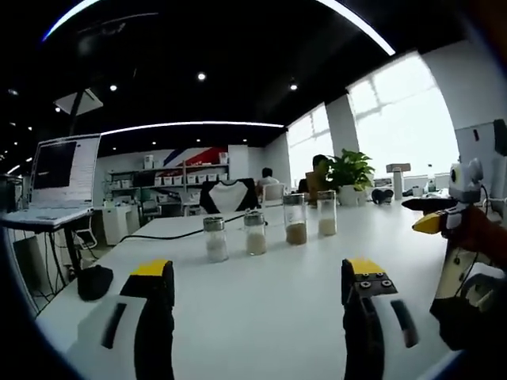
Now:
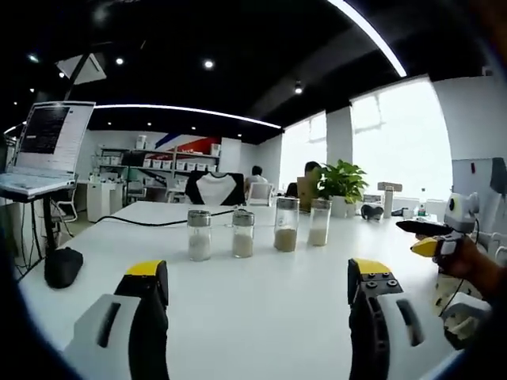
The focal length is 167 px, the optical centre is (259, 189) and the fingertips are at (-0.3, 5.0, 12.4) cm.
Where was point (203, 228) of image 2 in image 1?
[218, 233]
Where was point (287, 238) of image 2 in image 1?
[298, 232]
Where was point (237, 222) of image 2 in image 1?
[248, 223]
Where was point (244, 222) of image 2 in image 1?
[255, 222]
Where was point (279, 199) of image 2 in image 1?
[284, 196]
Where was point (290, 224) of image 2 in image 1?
[299, 218]
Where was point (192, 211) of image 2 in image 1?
[206, 218]
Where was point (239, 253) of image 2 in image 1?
[254, 251]
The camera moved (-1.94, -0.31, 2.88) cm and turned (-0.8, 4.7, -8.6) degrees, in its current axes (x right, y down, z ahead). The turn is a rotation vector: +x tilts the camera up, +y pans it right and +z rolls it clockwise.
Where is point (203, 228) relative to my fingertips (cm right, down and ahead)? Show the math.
In image 1: (218, 233)
Lens distortion: small
Corrected for the turn = (218, 233) rotated by (0.8, -4.7, 8.6) degrees = (197, 224)
Disparity in x = 197 − 203 = -6 px, too small to triangulate
Estimated depth ≈ 27.2 cm
Right of the camera ≈ -9.7 cm
Down from the camera ≈ 6.8 cm
Offset = (right, down, depth) − fingertips = (-9.7, 6.8, 27.2) − (-0.3, 5.0, 12.4) = (-9.4, 1.8, 14.8) cm
Is that point where the fingertips would close? no
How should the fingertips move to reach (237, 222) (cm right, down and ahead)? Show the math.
In image 1: (248, 223)
Lens distortion: small
Corrected for the turn = (248, 223) rotated by (0.8, -4.7, 8.6) degrees = (229, 218)
Disparity in x = 229 − 237 = -8 px, too small to triangulate
Estimated depth ≈ 31.1 cm
Right of the camera ≈ -4.2 cm
Down from the camera ≈ 6.4 cm
Offset = (right, down, depth) − fingertips = (-4.2, 6.4, 31.1) − (-0.3, 5.0, 12.4) = (-3.9, 1.4, 18.7) cm
Is that point where the fingertips would close? no
